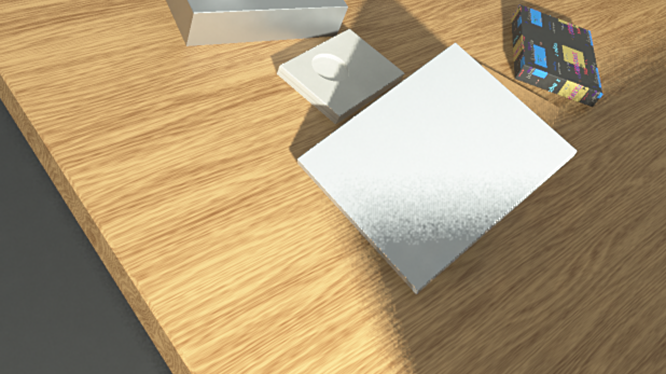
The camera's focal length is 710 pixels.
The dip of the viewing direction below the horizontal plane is 48°.
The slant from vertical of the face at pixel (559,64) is 90°.
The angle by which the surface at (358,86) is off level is 0°.
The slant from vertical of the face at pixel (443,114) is 67°.
